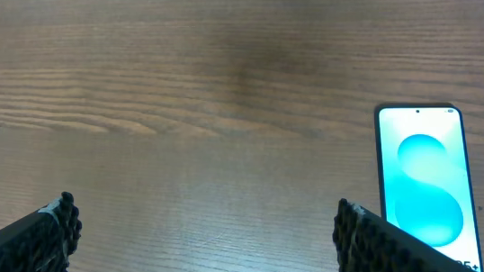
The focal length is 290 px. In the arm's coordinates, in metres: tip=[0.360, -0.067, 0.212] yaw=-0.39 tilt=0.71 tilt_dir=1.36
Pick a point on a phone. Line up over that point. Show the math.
Phone: pixel (426, 198)
Where the gripper would land: (239, 197)
Gap right in the picture ≈ 0.175 m
Gap up in the picture ≈ 0.001 m
Picture right, in the arm's axes = (cos(yaw), sin(yaw)) = (cos(-0.39), sin(-0.39)) = (0.925, -0.380)
Picture up, in the arm's axes = (-sin(yaw), cos(yaw)) = (0.380, 0.925)
Move = gap right × picture right + gap up × picture up = 0.175 × (0.925, -0.380) + 0.001 × (0.380, 0.925) = (0.162, -0.066) m
Goal = tip + move = (0.360, -0.067) + (0.162, -0.066) = (0.522, -0.133) m
Length of the move = √(0.162² + (-0.066)²) = 0.175 m
Lined up already (within 0.02 m)? 0.175 ≥ 0.02, so no
